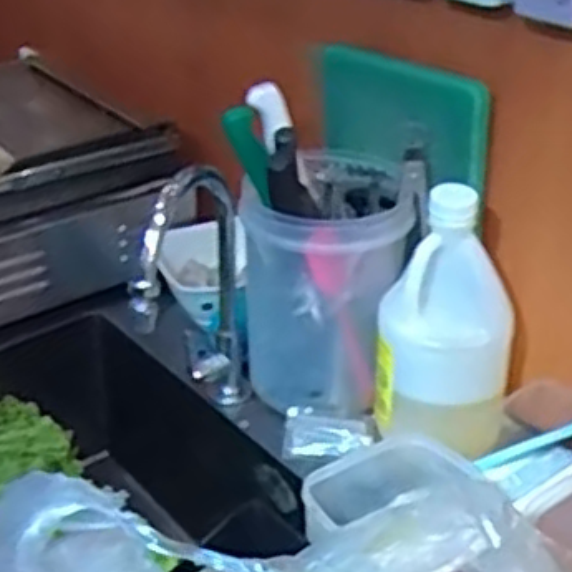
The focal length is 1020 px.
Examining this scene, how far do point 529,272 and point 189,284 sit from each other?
376 mm

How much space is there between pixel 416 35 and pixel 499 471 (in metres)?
0.40

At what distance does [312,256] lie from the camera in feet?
2.97

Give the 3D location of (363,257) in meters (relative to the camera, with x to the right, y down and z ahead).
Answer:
(0.068, -0.025, 0.915)

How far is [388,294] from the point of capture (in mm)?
927

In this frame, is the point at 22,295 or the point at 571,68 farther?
the point at 22,295

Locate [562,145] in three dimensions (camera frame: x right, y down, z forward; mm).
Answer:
(233, -119, 888)

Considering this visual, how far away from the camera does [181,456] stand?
4.065 feet

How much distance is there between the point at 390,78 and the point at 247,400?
1.133 feet

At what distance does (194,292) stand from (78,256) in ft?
0.46

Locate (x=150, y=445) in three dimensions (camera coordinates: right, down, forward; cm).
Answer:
(-16.3, 19.1, 121.9)

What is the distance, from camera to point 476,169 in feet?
3.03

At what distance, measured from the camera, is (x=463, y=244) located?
871mm

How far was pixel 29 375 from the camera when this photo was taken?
3.666 ft

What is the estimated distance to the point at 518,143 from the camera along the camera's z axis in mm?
924

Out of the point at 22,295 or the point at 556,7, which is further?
the point at 22,295

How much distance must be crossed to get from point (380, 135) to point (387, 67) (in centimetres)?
6.4

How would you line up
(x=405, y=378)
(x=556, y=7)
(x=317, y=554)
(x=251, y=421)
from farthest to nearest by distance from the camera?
(x=251, y=421) → (x=405, y=378) → (x=556, y=7) → (x=317, y=554)

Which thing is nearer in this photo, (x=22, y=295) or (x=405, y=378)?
(x=405, y=378)

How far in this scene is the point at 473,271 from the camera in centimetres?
87.8

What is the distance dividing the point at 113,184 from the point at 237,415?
12.15 inches

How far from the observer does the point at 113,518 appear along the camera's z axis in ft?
1.33

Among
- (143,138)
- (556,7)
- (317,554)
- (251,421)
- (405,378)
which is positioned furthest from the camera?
(143,138)
